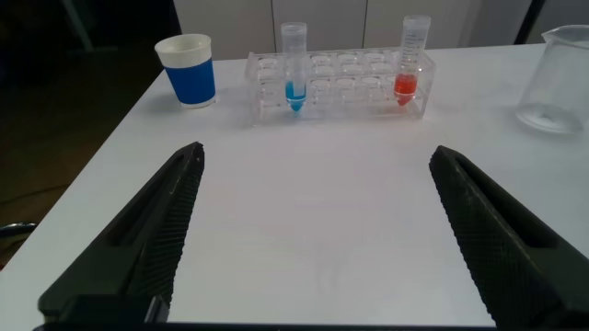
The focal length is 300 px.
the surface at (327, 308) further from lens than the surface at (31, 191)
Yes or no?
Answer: No.
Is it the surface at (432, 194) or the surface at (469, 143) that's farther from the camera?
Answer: The surface at (469, 143).
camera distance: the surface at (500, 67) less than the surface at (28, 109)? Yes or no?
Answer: Yes.
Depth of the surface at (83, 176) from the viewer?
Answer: ~36 cm.
